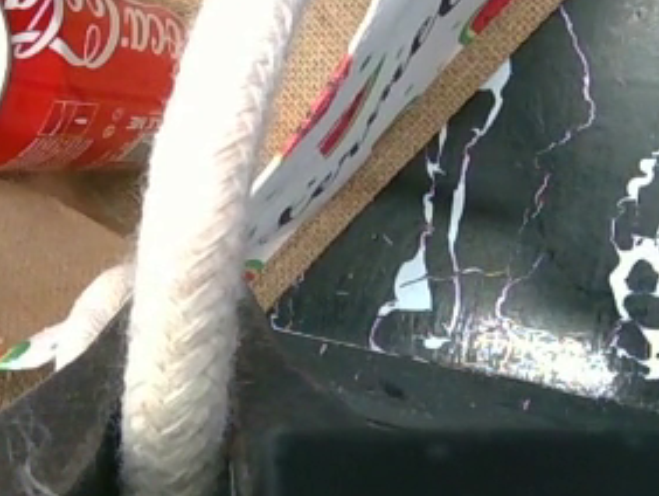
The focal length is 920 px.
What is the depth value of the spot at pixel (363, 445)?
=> 3.7 cm
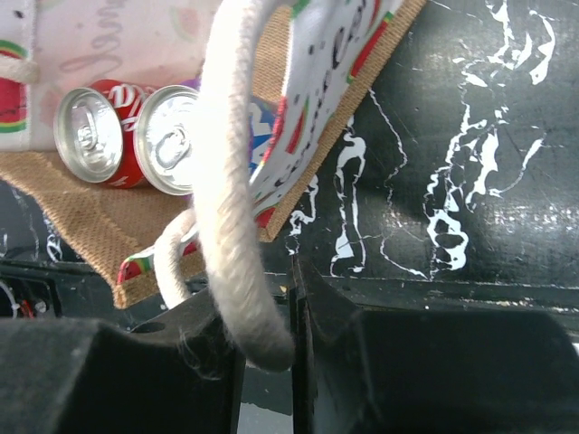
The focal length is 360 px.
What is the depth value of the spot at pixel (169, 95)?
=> 17.7 cm
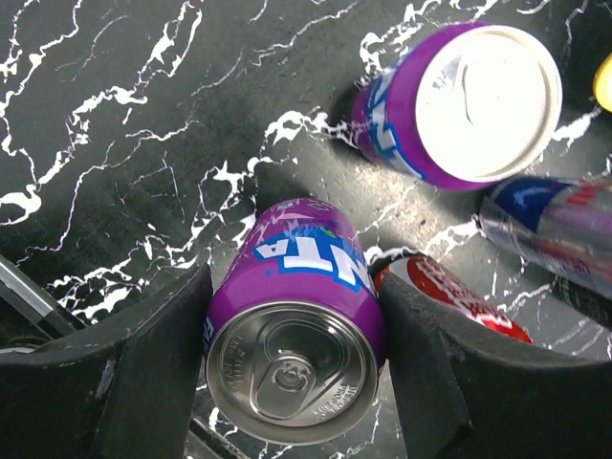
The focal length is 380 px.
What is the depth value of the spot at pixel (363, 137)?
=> 20.9 cm
